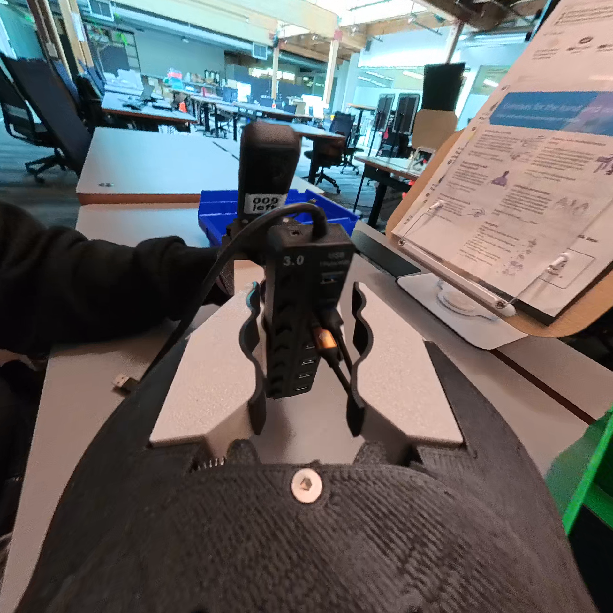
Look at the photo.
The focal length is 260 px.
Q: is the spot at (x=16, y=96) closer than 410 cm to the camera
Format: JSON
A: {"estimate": true}
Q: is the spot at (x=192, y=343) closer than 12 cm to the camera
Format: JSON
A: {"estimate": true}
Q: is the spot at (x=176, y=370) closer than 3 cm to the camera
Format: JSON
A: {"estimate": false}
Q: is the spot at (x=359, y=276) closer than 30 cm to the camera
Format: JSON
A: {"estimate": false}
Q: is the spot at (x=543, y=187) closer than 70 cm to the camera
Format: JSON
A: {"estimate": true}
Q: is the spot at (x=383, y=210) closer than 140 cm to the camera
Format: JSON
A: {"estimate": false}
